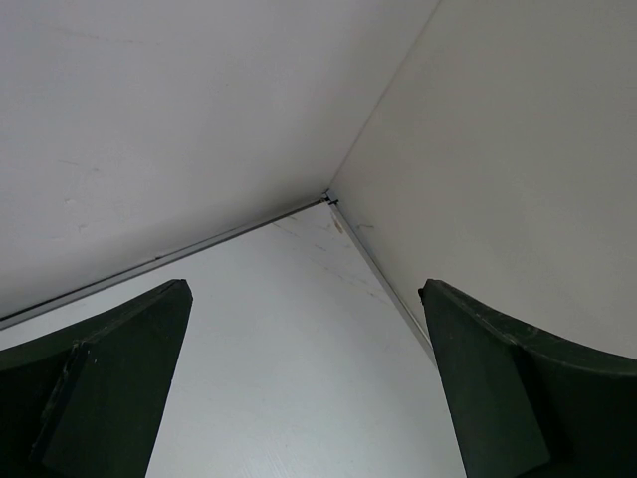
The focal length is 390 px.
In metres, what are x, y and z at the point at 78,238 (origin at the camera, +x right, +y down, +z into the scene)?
(-0.303, -0.008, 0.481)

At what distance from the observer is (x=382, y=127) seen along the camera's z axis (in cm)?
64.8

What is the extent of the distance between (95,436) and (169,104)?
0.360 m

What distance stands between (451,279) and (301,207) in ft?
1.005

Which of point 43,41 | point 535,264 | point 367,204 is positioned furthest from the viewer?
point 367,204

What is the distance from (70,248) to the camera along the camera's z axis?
489 mm

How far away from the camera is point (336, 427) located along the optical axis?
588 mm

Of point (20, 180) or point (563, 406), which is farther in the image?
point (20, 180)

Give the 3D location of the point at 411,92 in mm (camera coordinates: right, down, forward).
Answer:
(135, -228, 580)

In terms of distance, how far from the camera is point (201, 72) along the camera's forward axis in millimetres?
370

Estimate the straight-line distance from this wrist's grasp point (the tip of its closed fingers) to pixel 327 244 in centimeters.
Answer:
58.2

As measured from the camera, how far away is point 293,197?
754mm

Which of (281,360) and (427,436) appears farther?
(427,436)

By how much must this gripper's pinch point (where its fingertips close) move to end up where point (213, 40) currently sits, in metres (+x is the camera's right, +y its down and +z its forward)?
(-0.091, -0.200, 0.198)

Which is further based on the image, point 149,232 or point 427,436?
point 427,436

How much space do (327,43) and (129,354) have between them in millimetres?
426

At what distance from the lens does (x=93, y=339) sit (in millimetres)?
88

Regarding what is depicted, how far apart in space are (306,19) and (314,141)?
23.7cm

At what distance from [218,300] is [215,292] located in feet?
0.045

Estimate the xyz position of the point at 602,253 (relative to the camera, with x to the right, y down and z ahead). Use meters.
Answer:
(0.338, 0.011, 0.463)

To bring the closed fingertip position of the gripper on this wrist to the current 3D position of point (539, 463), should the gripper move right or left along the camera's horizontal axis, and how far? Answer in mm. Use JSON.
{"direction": "right", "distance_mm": 48}

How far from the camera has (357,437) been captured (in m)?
0.593

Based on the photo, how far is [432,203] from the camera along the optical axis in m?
0.627

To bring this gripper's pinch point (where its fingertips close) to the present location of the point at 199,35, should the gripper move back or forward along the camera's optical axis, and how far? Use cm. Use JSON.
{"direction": "forward", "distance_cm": 18.5}

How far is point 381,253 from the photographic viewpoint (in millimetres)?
760

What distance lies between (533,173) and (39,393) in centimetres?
54.2

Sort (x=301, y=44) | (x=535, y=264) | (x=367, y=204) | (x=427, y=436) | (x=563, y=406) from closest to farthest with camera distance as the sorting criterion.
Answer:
(x=563, y=406) < (x=301, y=44) < (x=535, y=264) < (x=427, y=436) < (x=367, y=204)
